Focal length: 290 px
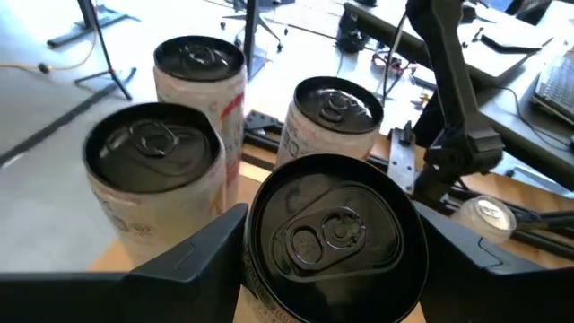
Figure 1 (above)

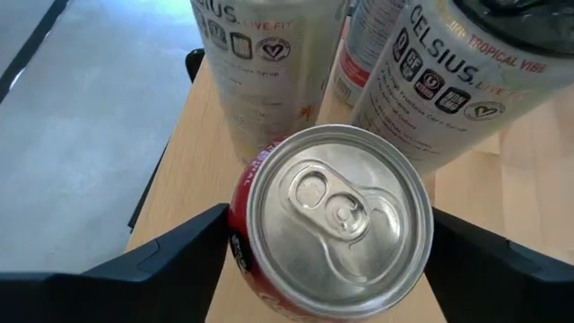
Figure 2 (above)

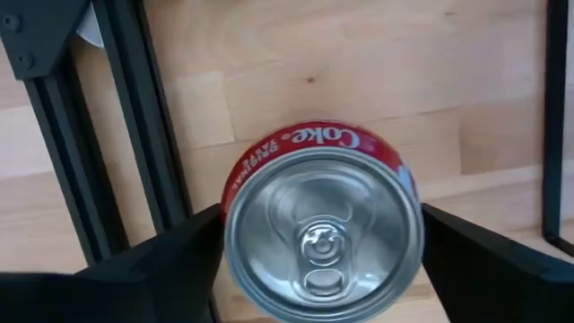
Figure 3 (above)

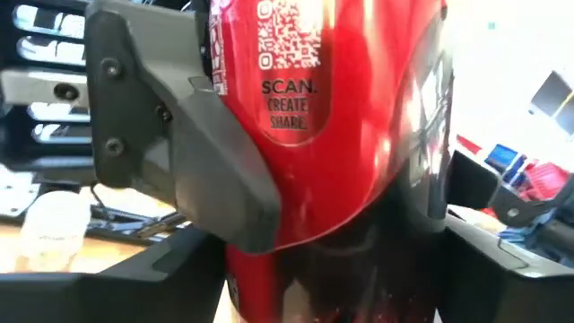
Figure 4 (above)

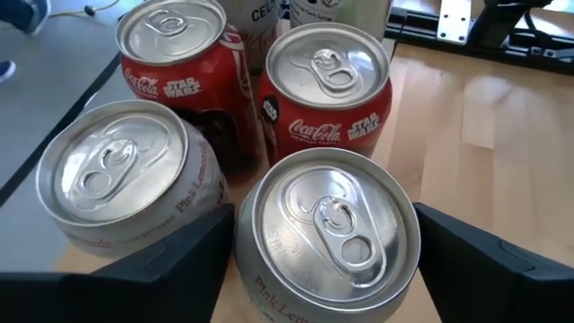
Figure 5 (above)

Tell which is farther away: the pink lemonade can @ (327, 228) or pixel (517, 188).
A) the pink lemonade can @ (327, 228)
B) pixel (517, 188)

B

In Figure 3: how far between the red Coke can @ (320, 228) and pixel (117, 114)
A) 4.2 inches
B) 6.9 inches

B

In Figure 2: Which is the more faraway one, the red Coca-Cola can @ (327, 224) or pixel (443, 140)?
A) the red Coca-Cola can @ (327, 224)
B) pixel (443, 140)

B

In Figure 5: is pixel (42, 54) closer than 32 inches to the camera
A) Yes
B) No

B

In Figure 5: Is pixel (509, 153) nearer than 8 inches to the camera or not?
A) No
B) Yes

A

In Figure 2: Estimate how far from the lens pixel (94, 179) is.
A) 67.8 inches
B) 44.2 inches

B

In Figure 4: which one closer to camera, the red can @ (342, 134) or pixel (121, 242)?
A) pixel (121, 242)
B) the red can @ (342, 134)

B

